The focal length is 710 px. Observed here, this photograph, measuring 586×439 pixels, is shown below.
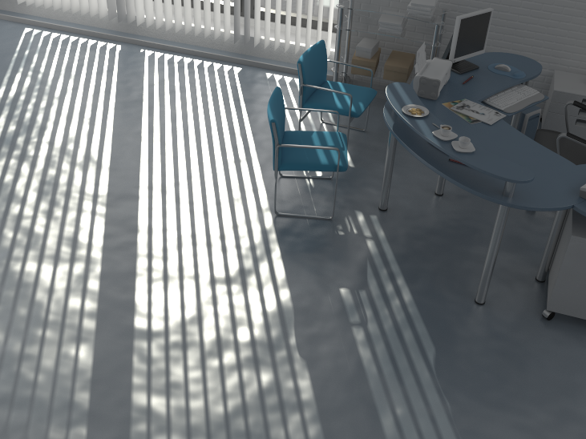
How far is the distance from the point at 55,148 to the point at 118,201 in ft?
2.88

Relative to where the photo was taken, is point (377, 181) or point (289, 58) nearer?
point (377, 181)

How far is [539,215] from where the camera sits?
491 cm

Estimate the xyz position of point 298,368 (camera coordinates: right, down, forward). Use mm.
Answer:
(30, 765, 3665)

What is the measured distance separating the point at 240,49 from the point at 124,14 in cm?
120

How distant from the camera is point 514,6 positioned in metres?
5.74

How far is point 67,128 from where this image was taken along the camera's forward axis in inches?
220

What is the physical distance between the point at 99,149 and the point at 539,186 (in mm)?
3205

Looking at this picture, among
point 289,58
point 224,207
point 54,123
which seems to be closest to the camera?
point 224,207

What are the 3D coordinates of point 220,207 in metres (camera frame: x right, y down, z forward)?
(-0.49, -0.08, 4.81)

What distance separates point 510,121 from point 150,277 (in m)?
2.99

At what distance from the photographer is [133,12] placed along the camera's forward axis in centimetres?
706

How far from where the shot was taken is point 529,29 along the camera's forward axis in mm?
5795

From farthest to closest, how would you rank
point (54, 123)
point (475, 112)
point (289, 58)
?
1. point (289, 58)
2. point (54, 123)
3. point (475, 112)

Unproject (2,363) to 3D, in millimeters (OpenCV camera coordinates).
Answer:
(-1435, 714, 3622)

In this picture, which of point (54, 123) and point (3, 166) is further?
point (54, 123)

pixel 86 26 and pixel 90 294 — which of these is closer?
pixel 90 294

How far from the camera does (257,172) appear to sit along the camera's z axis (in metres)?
5.21

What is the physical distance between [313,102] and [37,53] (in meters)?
2.96

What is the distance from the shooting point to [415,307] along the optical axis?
13.4 feet

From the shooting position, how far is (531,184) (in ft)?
12.5

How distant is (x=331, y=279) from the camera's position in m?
4.25

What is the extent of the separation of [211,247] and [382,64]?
268 centimetres
